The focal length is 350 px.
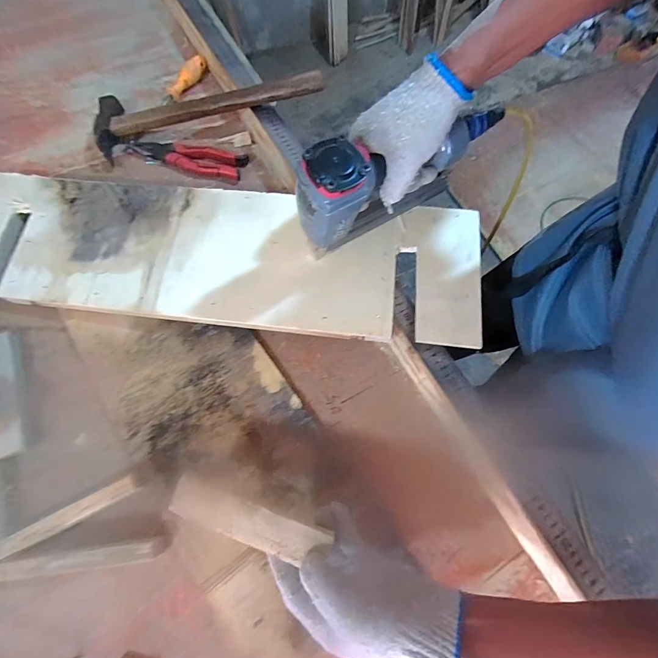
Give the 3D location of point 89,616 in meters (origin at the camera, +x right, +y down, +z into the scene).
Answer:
(-0.254, 0.304, 0.366)

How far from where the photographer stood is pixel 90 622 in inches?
14.32

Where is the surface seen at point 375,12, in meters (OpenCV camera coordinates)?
(0.237, -1.622, 1.766)

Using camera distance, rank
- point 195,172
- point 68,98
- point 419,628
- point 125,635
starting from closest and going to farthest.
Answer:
point 419,628 < point 125,635 < point 195,172 < point 68,98

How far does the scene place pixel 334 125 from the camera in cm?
174.1

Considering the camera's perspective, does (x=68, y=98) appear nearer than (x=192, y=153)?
No

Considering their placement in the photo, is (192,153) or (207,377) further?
(192,153)

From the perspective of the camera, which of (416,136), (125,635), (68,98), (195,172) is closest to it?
(416,136)

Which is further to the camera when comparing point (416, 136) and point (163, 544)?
point (163, 544)

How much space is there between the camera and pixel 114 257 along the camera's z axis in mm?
473

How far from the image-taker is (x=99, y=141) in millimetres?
580

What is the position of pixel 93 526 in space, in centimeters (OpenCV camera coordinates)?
(-26.6, 22.2, 39.0)

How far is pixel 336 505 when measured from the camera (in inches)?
14.04

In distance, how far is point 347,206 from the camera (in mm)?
322

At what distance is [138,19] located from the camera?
28.93 inches

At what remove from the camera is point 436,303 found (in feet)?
1.435

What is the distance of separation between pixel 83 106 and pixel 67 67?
11.4 centimetres

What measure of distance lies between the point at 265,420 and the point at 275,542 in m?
0.148

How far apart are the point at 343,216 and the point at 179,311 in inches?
9.78

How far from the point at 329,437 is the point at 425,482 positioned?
128 millimetres

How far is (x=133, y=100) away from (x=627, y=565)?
998 mm

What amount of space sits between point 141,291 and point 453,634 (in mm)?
482

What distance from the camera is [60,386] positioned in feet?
1.460
